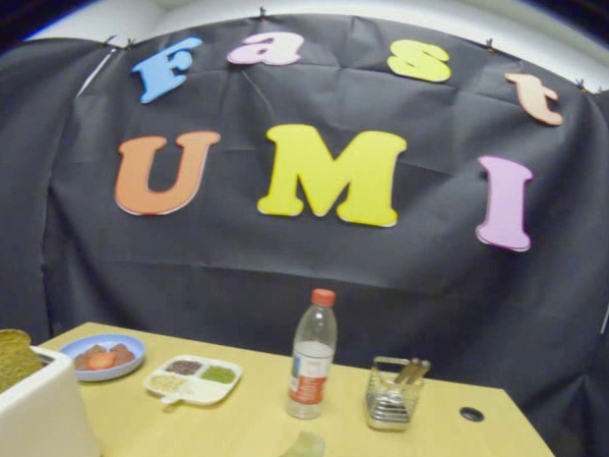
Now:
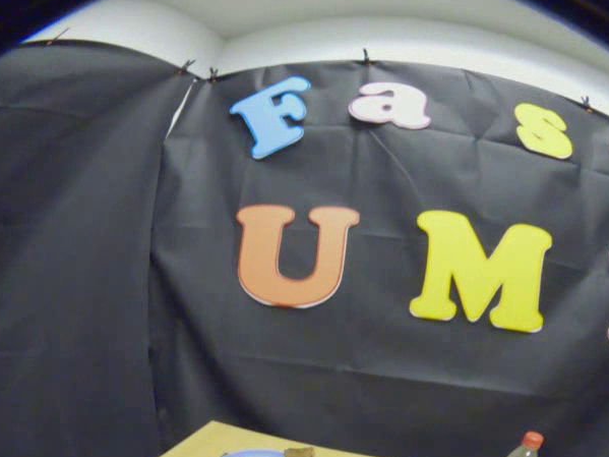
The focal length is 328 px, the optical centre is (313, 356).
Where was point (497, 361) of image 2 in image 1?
[349, 255]
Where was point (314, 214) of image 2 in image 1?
[181, 138]
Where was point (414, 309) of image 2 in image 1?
[261, 207]
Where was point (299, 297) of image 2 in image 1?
[162, 205]
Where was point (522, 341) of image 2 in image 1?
[375, 236]
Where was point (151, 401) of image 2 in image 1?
[44, 311]
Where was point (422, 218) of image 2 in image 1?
[271, 131]
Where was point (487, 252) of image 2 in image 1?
[334, 155]
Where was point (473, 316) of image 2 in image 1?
[320, 211]
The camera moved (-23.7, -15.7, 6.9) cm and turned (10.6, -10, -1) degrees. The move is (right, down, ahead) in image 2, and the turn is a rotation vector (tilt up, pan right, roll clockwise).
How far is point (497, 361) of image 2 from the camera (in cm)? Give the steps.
In image 1: (349, 255)
Lens distortion: too large to triangulate
Estimated depth: about 71.8 cm
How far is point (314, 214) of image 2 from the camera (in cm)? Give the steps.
In image 1: (181, 138)
Lens distortion: too large to triangulate
Estimated depth: about 77.4 cm
